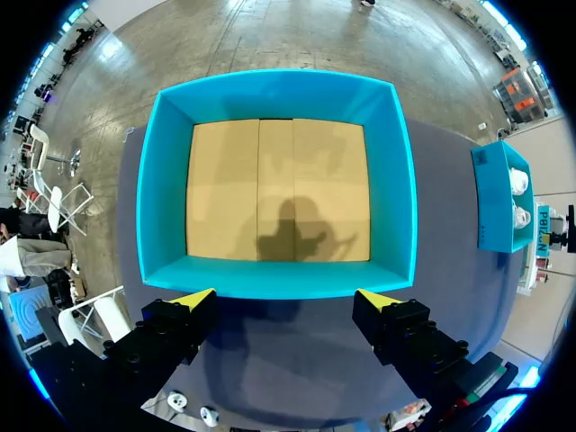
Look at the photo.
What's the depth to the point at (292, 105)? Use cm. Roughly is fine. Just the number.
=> 29
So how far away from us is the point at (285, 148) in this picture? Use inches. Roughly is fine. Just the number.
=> 13
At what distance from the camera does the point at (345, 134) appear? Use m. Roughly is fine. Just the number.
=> 0.34
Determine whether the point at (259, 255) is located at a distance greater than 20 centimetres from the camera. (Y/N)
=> Y
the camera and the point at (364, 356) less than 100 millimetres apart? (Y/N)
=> N
